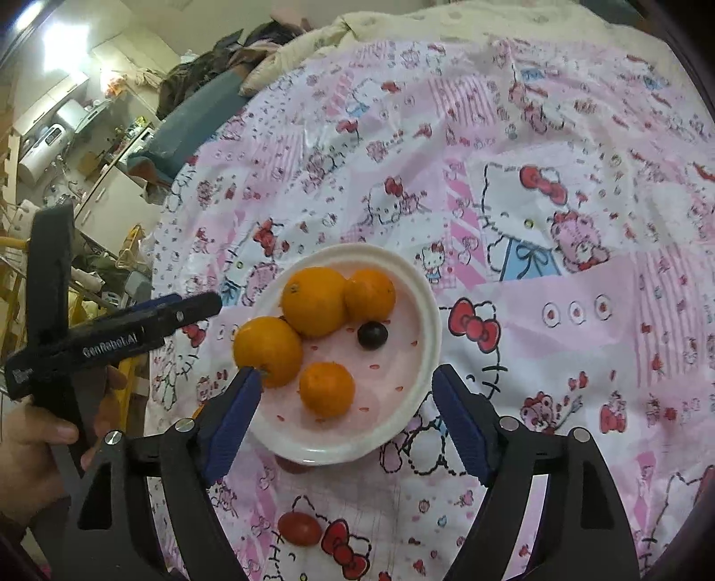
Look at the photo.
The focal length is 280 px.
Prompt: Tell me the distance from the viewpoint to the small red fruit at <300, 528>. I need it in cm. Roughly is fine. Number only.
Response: 16

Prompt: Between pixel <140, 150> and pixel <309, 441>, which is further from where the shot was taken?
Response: pixel <140, 150>

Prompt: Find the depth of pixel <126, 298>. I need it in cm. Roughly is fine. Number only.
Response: 166

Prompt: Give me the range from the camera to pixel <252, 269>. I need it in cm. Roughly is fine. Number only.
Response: 32

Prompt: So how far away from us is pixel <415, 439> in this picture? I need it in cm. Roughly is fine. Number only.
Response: 17

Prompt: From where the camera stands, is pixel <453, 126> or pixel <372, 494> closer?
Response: pixel <372, 494>

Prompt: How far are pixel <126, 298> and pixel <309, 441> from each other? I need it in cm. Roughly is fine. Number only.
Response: 224

